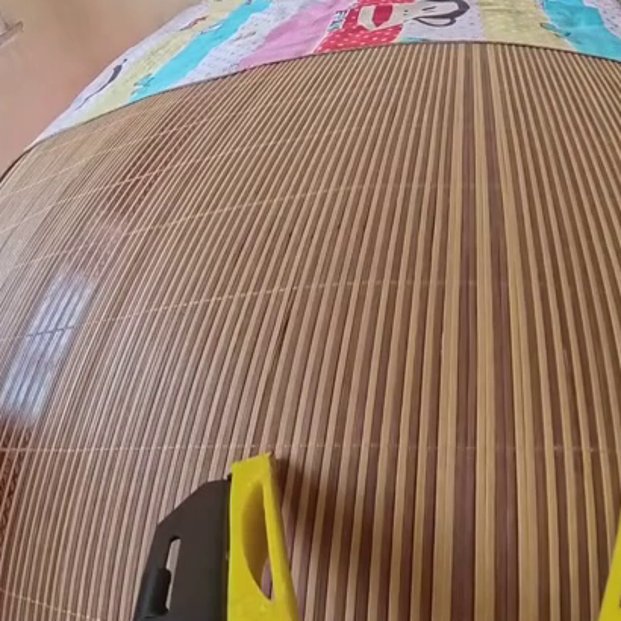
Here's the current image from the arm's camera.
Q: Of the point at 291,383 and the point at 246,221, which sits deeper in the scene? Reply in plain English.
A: The point at 246,221 is more distant.
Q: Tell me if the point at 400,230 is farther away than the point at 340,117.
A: No.
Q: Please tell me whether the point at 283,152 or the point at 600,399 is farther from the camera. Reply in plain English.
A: I think the point at 283,152.
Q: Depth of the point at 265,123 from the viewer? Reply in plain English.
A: Depth: 49.4 cm.
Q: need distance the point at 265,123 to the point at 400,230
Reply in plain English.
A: It's about 27.6 cm.
